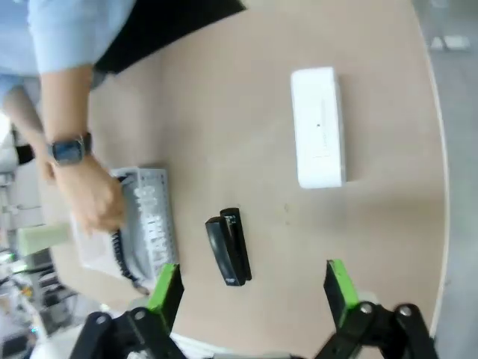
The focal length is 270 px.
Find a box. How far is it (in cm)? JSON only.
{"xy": [319, 138], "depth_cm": 27.5}
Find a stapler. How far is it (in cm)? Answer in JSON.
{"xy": [229, 247], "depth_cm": 38.7}
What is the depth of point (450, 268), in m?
0.907
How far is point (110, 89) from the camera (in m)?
0.561
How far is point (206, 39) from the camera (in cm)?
41.5
